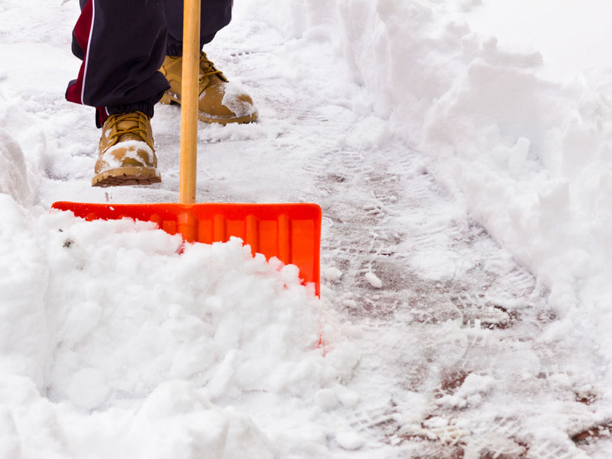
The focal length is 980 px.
Question: What's the tan leather boot at column 210, row 93's width (m)? Roughly is fine.
Answer: approximately 0.1 metres

Question: How long is the orange shovel blade in actual size (m)? Roughly is fine.
Answer: approximately 0.4 metres

Question: The tan leather boot at column 210, row 93 or the orange shovel blade: which one is nearer the camera?
Answer: the orange shovel blade

